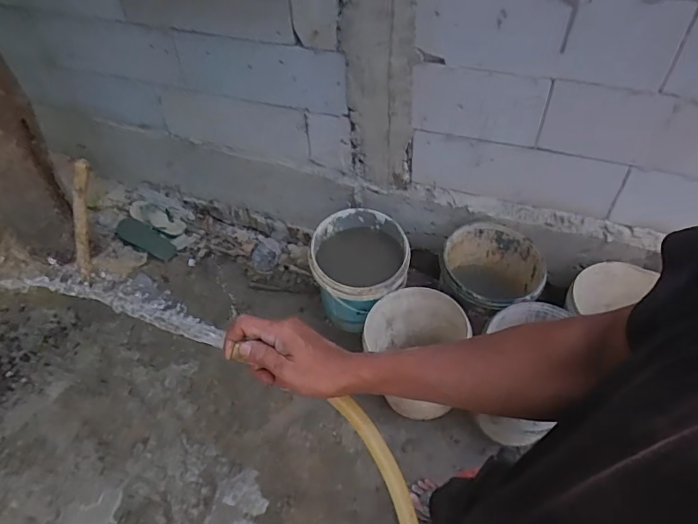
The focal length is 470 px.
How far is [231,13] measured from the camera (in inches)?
48.97

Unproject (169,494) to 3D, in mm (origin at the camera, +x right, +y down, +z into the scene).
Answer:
(-470, 608, 1238)

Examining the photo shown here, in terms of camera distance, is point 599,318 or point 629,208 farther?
point 629,208

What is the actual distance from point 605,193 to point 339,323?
0.894 metres

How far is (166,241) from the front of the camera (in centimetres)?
186.8

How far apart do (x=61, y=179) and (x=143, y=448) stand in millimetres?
1250

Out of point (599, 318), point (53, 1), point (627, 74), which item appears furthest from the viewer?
point (53, 1)

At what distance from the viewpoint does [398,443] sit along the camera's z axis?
4.405ft

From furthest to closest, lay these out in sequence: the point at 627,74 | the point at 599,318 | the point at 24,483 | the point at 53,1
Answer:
the point at 53,1 > the point at 24,483 > the point at 627,74 > the point at 599,318

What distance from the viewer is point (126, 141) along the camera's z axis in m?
1.865

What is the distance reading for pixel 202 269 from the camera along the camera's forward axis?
6.009 ft

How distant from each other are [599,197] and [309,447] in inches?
44.64

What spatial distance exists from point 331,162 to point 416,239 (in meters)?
0.385

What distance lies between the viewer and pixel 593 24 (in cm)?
104.0

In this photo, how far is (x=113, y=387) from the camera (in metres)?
1.410

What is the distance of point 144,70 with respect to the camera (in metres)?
1.557

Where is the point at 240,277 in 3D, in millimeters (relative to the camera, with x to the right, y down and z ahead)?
(-408, 57, 1776)

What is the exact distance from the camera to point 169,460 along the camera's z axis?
1.293m

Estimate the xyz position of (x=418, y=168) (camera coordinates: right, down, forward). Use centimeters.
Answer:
(21.6, -28.9, 144.5)

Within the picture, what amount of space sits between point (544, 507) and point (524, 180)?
1.215m

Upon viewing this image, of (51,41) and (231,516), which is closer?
(231,516)

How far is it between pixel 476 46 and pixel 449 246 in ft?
1.827

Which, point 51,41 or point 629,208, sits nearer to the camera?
point 629,208
